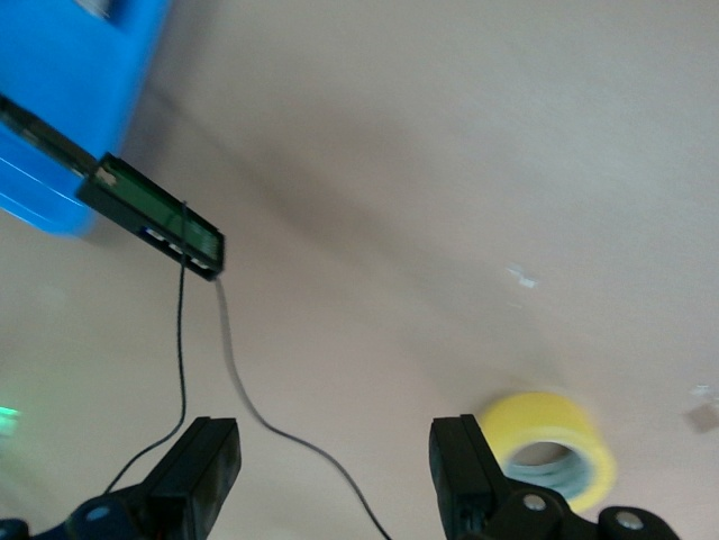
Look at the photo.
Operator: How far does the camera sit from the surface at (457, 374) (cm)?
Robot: Depth: 41.1 centimeters.
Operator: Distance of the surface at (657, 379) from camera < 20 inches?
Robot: Yes
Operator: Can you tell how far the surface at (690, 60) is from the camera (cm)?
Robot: The depth is 29.8 centimeters.
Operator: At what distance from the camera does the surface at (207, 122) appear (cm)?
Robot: The surface at (207, 122) sits about 35.7 centimeters away.
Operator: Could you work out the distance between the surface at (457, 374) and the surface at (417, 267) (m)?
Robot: Roughly 0.114 meters in a straight line.
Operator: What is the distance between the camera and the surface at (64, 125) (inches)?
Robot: 14.7 inches from the camera.
